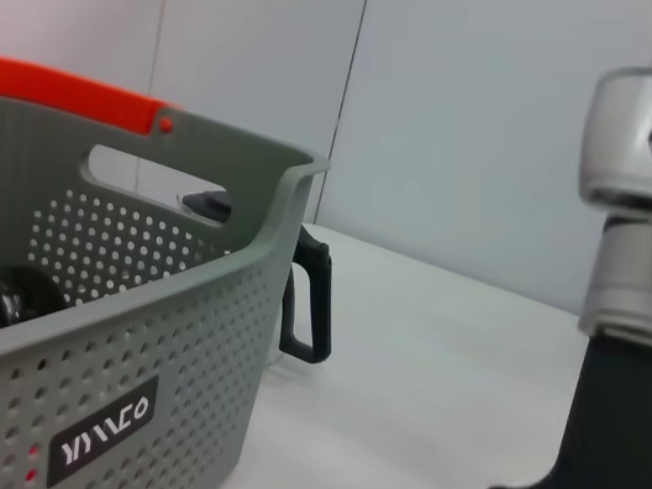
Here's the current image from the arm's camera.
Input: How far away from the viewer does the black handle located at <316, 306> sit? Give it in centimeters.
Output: About 55.5 centimeters.
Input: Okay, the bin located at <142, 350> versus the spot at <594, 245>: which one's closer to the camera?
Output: The bin located at <142, 350>.
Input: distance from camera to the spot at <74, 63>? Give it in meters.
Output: About 0.571 meters.
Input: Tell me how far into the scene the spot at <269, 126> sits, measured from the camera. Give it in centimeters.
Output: About 84.7 centimeters.
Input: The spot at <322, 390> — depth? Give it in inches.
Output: About 22.3 inches.
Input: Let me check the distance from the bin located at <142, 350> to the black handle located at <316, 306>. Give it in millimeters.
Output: About 274 millimeters.
